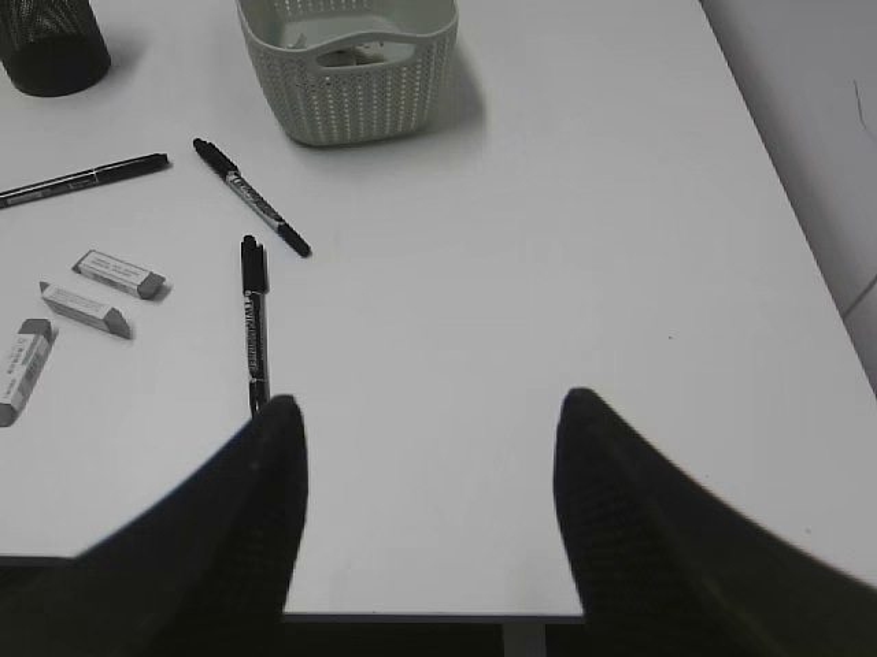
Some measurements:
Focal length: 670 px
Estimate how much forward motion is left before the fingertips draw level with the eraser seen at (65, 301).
273 mm

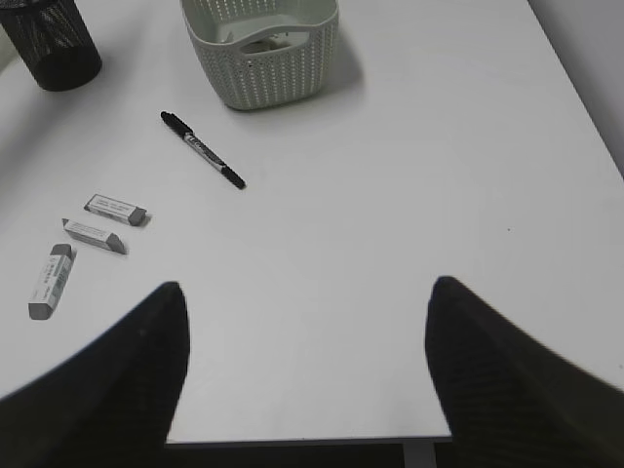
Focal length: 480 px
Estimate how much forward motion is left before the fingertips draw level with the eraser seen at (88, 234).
272 mm

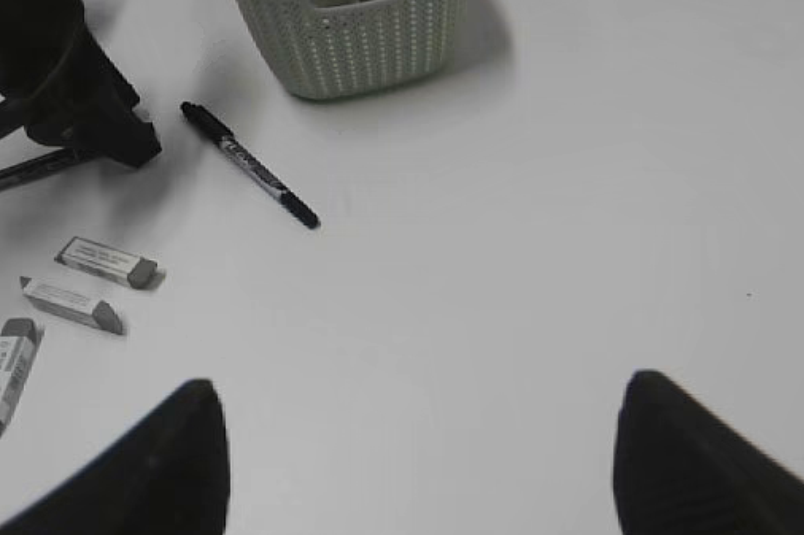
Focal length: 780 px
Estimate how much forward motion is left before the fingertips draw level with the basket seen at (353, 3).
399 mm

